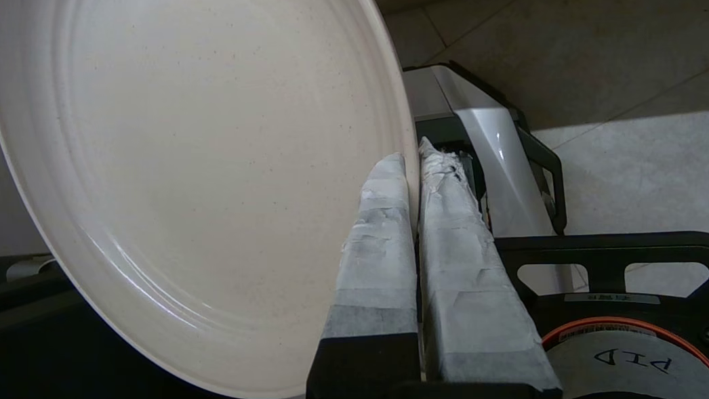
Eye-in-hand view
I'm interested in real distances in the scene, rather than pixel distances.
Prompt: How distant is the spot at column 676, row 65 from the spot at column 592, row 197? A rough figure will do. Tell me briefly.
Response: Around 33cm.

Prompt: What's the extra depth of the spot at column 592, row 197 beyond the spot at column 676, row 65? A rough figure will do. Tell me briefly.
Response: Around 16cm deeper.

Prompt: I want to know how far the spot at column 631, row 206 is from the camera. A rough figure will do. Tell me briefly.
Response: Roughly 97cm.

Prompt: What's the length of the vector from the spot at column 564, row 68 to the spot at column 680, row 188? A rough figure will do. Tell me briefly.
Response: It's about 37cm.

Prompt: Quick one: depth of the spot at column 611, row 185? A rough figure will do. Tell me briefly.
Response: 98cm or so.

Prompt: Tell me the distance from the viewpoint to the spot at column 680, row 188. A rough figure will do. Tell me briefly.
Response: That's 92cm.

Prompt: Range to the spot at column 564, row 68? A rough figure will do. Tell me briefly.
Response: Roughly 95cm.

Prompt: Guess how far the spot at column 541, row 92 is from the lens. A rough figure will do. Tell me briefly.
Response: That's 99cm.

